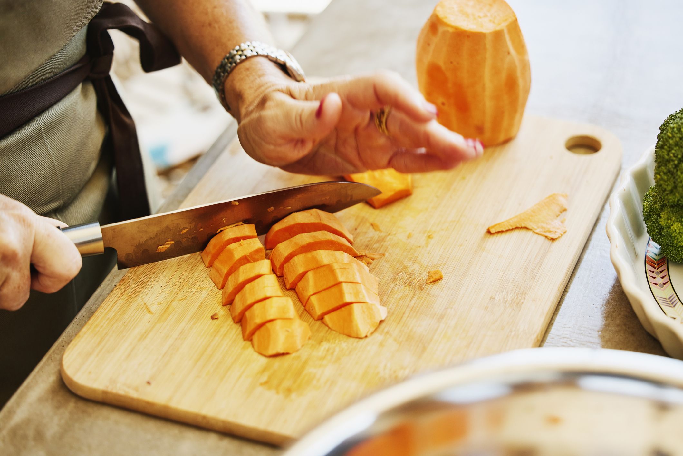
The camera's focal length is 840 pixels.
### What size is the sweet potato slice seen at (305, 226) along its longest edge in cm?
5.3

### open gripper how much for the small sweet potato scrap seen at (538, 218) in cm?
2.7

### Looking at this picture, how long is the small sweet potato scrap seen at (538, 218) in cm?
6.0

